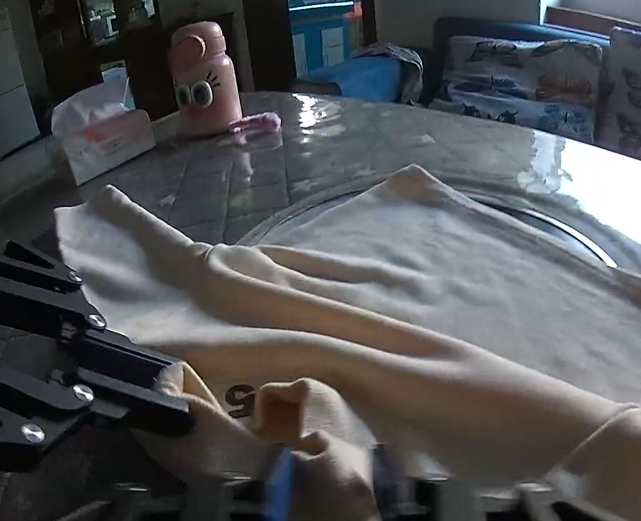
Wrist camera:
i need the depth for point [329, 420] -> about 16.2 cm
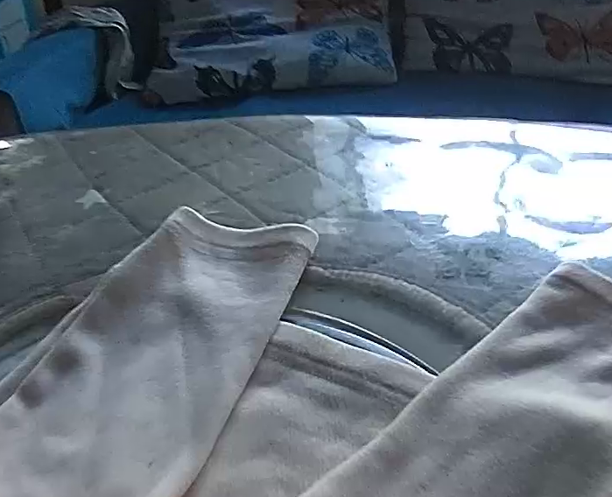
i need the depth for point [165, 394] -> about 25.6 cm
